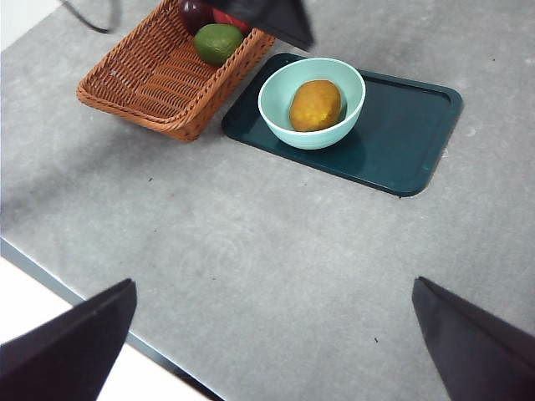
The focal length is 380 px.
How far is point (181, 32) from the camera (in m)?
0.592
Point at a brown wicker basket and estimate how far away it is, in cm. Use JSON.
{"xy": [153, 81], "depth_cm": 56.0}
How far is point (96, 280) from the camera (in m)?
0.412
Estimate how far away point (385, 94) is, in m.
0.476
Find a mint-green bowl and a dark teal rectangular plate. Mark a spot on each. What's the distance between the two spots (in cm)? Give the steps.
Mint-green bowl: pixel (276, 96), depth ~ 45.0 cm
Dark teal rectangular plate: pixel (390, 152), depth ~ 42.7 cm
Gap in the image plane ~ 14.7 cm
Depth gap = 45.0 - 42.7 = 2.3 cm
Total distance = sqrt(gap in the image plane**2 + depth gap**2) = sqrt(14.7**2 + 2.3**2) = 14.9 cm
